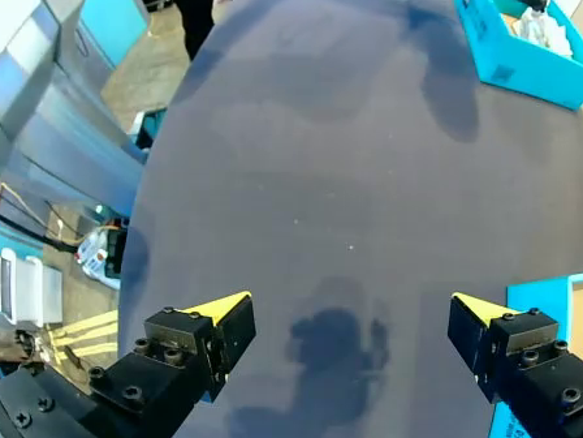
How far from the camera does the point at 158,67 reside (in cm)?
170.8

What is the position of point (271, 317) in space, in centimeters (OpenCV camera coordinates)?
(-3.3, 13.8, 37.1)

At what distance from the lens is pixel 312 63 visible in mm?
479

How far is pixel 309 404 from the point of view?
1.078 feet

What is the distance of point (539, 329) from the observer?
0.054m

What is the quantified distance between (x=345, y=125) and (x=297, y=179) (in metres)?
0.122

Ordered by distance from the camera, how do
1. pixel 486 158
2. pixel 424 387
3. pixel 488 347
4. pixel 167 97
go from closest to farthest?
pixel 488 347 → pixel 424 387 → pixel 486 158 → pixel 167 97

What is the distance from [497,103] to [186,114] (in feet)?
2.047

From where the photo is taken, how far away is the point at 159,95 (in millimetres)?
1601

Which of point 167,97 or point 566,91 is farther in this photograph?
point 167,97

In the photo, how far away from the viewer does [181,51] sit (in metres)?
1.699

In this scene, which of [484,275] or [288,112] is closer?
[484,275]

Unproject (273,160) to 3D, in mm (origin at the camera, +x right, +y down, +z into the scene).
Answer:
(-30, -91, 432)

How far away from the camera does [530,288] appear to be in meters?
0.253

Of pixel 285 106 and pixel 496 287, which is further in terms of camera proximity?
pixel 285 106

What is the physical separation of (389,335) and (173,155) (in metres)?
0.467

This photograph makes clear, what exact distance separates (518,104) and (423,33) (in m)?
0.272

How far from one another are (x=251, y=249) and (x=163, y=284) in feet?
0.557

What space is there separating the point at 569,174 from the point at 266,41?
2.340ft

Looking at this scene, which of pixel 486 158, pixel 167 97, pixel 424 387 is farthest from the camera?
pixel 167 97

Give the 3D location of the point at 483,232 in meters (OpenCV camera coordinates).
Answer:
(0.286, 0.026, 0.341)

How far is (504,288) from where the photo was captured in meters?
0.313

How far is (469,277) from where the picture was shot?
331 mm
